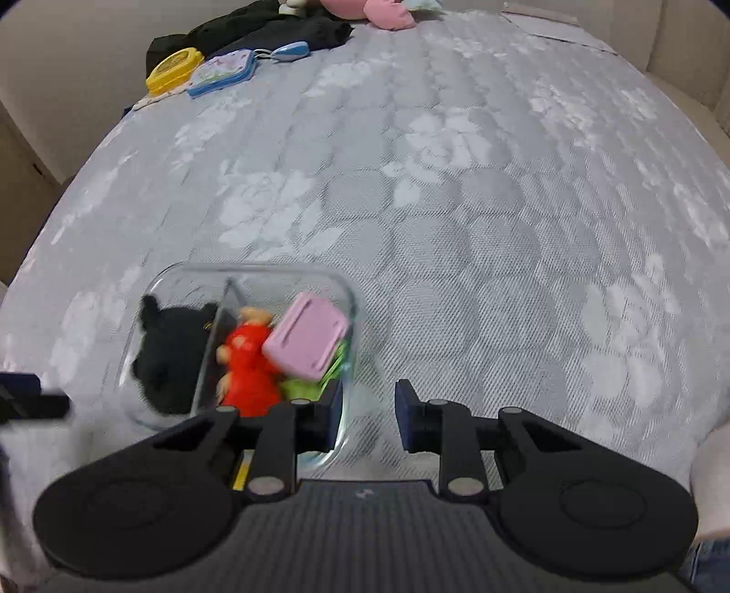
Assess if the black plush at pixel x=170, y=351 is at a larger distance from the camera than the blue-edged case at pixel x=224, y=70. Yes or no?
No
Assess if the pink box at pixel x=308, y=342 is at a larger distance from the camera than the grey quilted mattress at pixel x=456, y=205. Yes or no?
No
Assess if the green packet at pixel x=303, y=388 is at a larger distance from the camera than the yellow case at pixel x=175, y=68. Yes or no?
No
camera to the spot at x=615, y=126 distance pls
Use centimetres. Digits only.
37.6
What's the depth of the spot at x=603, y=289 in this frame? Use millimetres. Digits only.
257
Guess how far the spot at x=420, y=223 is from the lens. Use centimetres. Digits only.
31.4
